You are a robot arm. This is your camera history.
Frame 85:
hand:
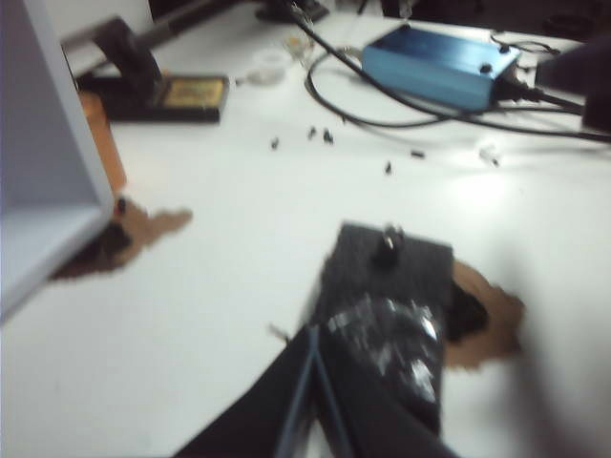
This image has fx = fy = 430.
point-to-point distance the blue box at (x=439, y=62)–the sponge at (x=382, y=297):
30.8 cm
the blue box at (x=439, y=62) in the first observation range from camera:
43.3 cm
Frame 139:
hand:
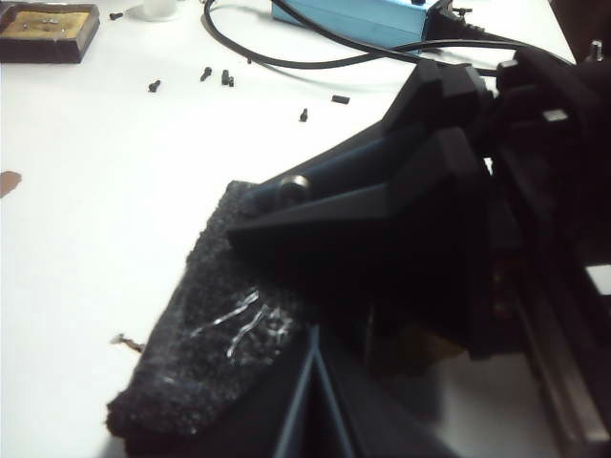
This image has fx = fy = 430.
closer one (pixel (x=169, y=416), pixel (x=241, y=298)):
pixel (x=169, y=416)
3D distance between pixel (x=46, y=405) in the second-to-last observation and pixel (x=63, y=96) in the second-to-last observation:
16.5 cm
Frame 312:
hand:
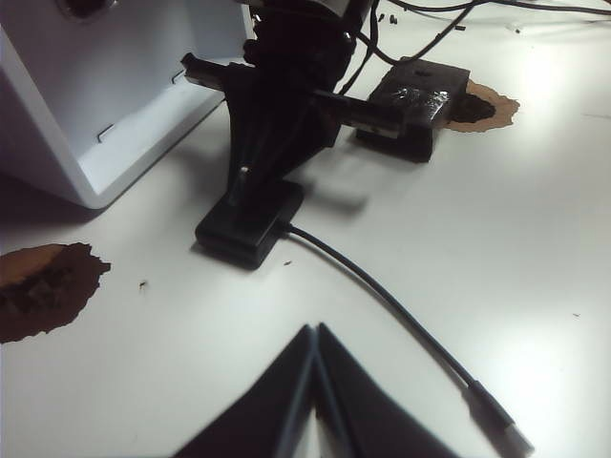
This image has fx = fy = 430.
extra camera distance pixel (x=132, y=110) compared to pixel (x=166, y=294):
10.9 cm
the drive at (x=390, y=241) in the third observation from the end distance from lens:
23.9 cm
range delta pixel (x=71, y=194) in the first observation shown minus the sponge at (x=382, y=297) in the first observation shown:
6.1 cm
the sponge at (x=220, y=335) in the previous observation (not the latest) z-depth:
11.8 cm
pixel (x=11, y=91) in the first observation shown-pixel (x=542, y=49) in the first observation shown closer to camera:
pixel (x=11, y=91) in the first observation shown
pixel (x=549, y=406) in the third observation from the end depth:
21.7 cm
